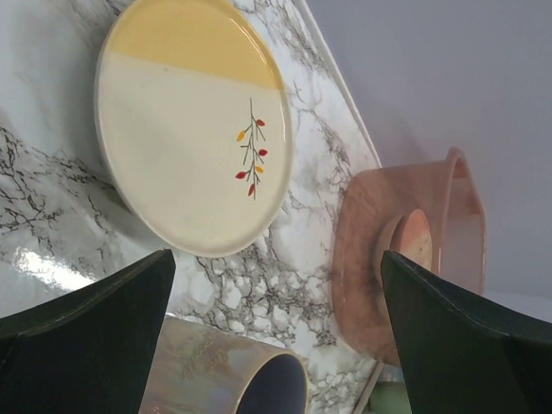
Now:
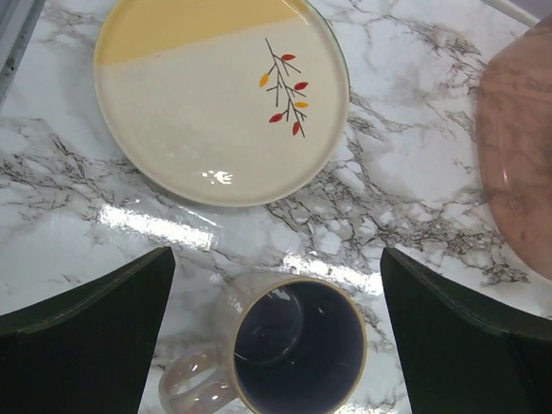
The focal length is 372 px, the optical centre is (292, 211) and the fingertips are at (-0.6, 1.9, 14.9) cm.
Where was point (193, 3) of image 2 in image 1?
[208, 34]
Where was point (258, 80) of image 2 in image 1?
[236, 133]
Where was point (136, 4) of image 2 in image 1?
[161, 5]
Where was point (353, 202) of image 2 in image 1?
[257, 262]
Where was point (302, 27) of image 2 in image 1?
[276, 100]
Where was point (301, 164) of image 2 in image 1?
[247, 224]
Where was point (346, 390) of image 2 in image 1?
out of view
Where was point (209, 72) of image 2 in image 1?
[203, 108]
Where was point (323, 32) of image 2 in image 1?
[287, 113]
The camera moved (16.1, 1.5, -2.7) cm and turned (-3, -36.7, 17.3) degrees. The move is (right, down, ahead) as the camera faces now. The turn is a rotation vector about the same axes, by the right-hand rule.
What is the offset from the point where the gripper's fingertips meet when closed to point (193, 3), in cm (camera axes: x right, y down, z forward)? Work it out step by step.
In image 1: (208, 34)
Lens distortion: small
With the camera's turn undone = (208, 34) rotated by (3, 36.7, -17.3) degrees = (397, 3)
Parallax in x = 397 − 193 = 204 px
Pixels from centre = 397 − 292 = 105 px
Depth = (focal length × move right − pixels from centre × move ahead) ÷ parallax = (372 × 16.1 − 105 × (-2.7)) ÷ 204 = (5989.2 − (-283.5)) ÷ 204 = 6272.7 ÷ 204 = 30.7 cm
Right of the camera = (x − centre x) × depth ÷ focal length = (193 − 292) × 30.7 ÷ 372 = -8.2 cm
Down from the camera = (y − centre y) × depth ÷ focal length = (3 − 211) × 30.7 ÷ 372 = -17.2 cm
From the fingertips = (right, down, depth) − fingertips = (-8.2, -17.2, 30.7) − (-0.6, 1.9, 14.9) = (-7.6, -19.1, 15.8) cm
Would the fingertips close on that exact spot? no
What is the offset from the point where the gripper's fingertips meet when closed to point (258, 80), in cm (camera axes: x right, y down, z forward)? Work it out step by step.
In image 1: (236, 133)
Lens distortion: small
With the camera's turn undone = (236, 133) rotated by (3, 36.7, -17.3) degrees = (459, 86)
Parallax in x = 459 − 258 = 201 px
Pixels from centre = 459 − 292 = 167 px
Depth = (focal length × move right − pixels from centre × move ahead) ÷ parallax = (372 × 16.1 − 167 × (-2.7)) ÷ 201 = (5989.2 − (-450.9)) ÷ 201 = 6440.1 ÷ 201 = 32.0 cm
Right of the camera = (x − centre x) × depth ÷ focal length = (258 − 292) × 32.0 ÷ 372 = -2.9 cm
Down from the camera = (y − centre y) × depth ÷ focal length = (80 − 211) × 32.0 ÷ 372 = -11.3 cm
From the fingertips = (right, down, depth) − fingertips = (-2.9, -11.3, 32.0) − (-0.6, 1.9, 14.9) = (-2.3, -13.2, 17.1) cm
Would the fingertips close on that exact spot? no
